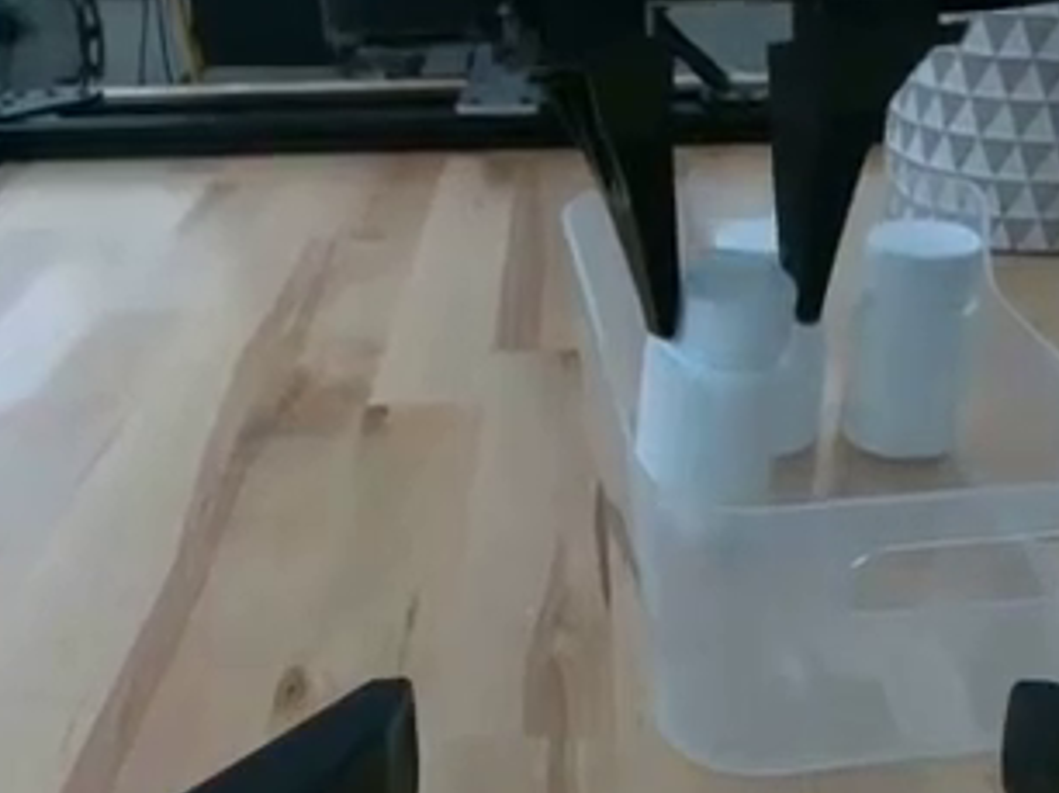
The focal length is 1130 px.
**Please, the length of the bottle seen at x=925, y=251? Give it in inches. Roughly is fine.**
3 in

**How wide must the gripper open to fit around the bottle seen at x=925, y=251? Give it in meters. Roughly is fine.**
0.04 m

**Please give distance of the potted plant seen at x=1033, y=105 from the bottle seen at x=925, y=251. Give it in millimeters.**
289 mm

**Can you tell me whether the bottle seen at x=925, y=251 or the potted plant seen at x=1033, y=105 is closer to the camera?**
the bottle

